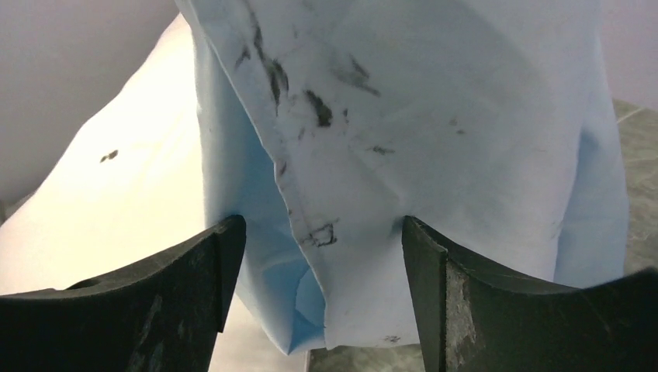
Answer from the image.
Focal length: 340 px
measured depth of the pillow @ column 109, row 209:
26 centimetres
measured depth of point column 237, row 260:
14 centimetres
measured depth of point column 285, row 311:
16 centimetres
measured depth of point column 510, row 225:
16 centimetres
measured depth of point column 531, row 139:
14 centimetres
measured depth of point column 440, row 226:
15 centimetres
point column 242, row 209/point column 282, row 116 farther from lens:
Point column 242, row 209
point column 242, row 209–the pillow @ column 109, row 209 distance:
19 centimetres
